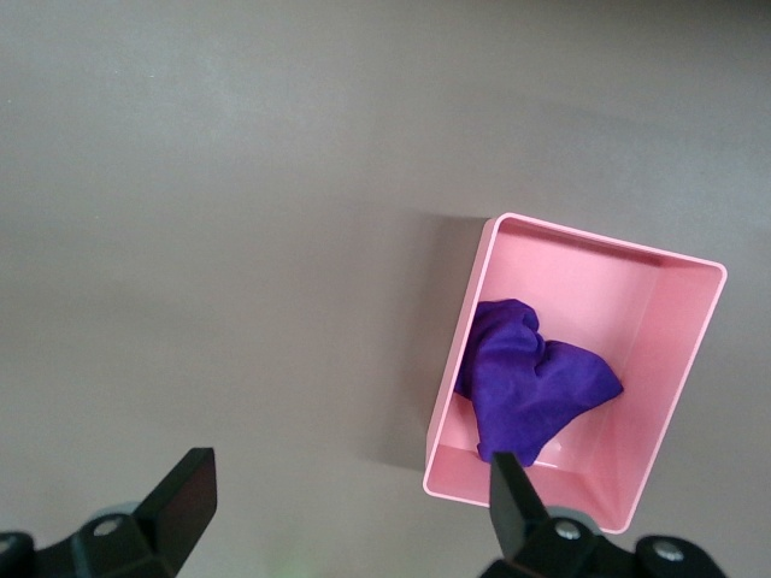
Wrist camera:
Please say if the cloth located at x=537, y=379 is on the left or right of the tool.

right

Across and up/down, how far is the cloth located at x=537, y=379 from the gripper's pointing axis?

right 189mm, down 88mm

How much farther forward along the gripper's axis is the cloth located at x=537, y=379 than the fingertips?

371mm

